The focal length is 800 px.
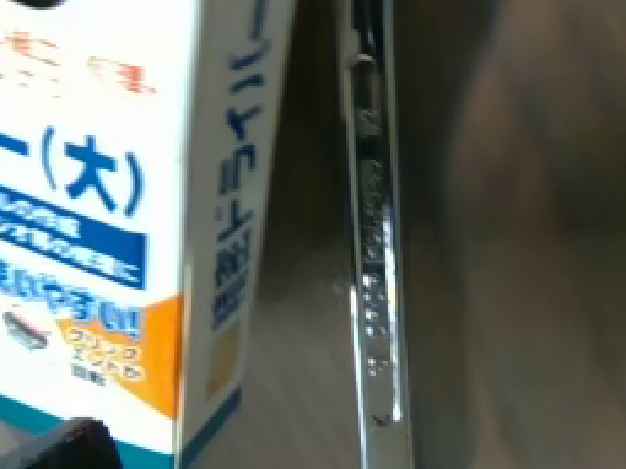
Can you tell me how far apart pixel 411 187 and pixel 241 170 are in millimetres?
52

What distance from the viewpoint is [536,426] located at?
0.167 meters

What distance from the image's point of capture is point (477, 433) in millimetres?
169

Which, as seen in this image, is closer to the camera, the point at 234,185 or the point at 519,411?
the point at 234,185

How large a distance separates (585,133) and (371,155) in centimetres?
4.1

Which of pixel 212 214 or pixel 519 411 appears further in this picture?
pixel 519 411

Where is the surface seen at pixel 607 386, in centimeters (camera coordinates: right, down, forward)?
(6.2, 3.3, 16.2)

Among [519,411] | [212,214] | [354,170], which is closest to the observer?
[212,214]

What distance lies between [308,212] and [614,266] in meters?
0.062

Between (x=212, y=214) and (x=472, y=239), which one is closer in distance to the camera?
(x=212, y=214)

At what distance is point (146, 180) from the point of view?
99 millimetres

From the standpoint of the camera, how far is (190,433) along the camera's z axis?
4.91 inches

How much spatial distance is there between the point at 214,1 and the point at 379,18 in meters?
0.052

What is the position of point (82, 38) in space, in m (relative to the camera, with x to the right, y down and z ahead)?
(-0.024, -0.022, 0.093)

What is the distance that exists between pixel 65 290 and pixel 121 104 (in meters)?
0.030

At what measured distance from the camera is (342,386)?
0.169 metres

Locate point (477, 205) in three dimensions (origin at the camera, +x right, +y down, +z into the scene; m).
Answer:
(0.032, -0.006, 0.153)

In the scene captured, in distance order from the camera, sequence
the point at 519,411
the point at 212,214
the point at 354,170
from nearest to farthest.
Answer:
the point at 212,214 < the point at 354,170 < the point at 519,411

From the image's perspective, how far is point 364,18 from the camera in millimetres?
134

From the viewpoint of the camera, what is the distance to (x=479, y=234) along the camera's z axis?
15.4cm

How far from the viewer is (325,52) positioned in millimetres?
146

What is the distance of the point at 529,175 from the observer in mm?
149

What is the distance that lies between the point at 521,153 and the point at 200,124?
74 mm
